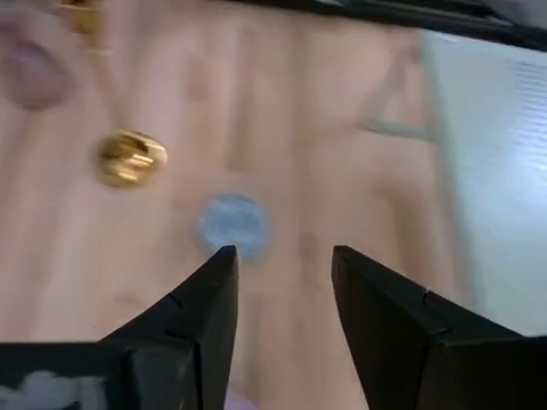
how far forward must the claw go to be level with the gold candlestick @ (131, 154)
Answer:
0.287 meters
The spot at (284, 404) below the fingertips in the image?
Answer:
yes
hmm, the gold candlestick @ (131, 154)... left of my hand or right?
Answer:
left
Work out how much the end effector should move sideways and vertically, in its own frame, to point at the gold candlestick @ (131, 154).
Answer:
0.144 meters left, then 0.033 meters down
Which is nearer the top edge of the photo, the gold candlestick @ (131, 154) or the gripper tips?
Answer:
the gold candlestick @ (131, 154)
